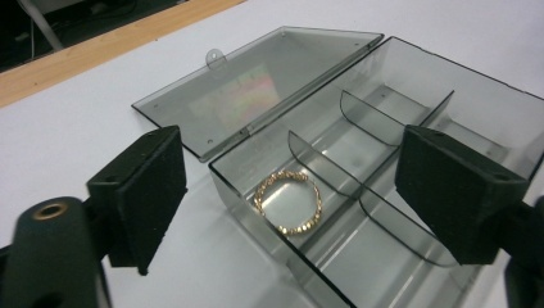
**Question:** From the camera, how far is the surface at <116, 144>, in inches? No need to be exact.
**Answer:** 9 inches

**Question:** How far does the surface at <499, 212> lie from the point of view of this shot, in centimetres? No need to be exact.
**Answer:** 7 centimetres

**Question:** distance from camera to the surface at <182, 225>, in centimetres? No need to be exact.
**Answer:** 18 centimetres

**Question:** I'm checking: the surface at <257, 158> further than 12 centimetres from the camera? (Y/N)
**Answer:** Y

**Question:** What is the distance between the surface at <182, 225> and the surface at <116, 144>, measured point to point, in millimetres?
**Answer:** 96 millimetres

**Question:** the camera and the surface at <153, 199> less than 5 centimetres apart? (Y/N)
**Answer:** N

